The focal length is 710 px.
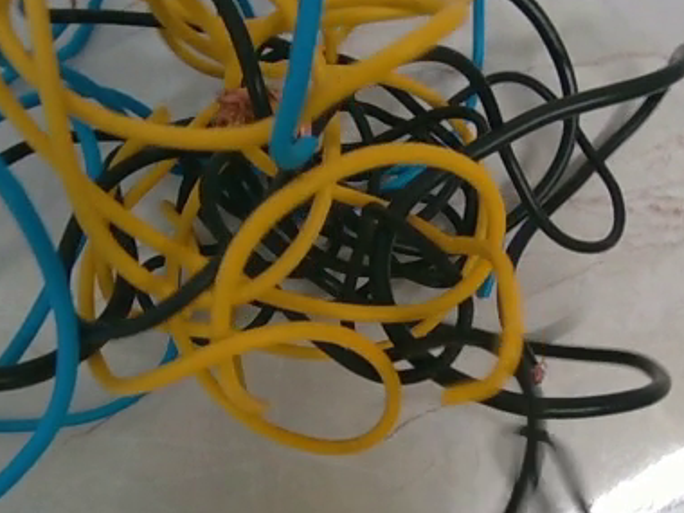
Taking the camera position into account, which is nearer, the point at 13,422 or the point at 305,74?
the point at 305,74

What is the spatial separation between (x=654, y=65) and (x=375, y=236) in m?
0.072

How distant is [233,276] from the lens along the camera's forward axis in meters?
0.070

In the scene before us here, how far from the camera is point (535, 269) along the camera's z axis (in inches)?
4.95

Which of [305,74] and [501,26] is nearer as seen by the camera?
[305,74]

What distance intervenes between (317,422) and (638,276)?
0.065 m

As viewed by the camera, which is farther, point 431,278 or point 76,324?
point 431,278

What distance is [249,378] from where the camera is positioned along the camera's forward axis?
120 millimetres

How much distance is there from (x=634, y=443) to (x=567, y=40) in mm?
76

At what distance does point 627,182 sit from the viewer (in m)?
0.129

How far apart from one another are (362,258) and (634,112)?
0.065m

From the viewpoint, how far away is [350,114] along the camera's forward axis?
11.6cm

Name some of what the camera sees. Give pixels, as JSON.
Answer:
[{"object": "cables", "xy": [267, 193]}, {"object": "black cable", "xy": [531, 459]}]

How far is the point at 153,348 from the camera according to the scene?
119 mm

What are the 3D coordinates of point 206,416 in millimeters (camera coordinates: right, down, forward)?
(-22, 27, 119)

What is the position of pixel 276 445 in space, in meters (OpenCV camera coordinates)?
(-0.011, 0.032, 0.119)

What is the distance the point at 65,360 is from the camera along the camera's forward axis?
69 millimetres

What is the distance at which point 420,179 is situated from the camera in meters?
0.096
